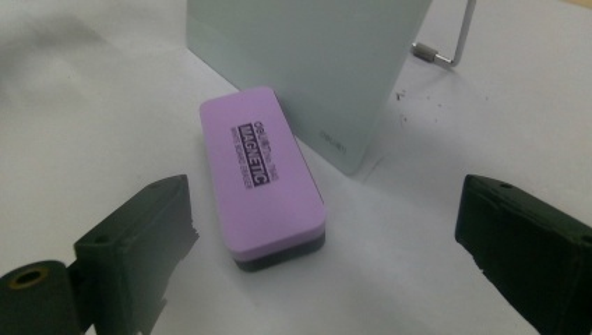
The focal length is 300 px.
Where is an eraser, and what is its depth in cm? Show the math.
Pixel: (272, 214)
Endpoints: (213, 190), (305, 164)
Span in pixels = √((305 - 213)² + (190 - 164)²) = 96 px
True span ≈ 4.9 cm
Distance = focal length · true span / span in pixels = 300 · 4.9 / 96 = 15.3 cm
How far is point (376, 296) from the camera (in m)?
0.146
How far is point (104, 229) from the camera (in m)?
0.063
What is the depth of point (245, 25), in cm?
21.9
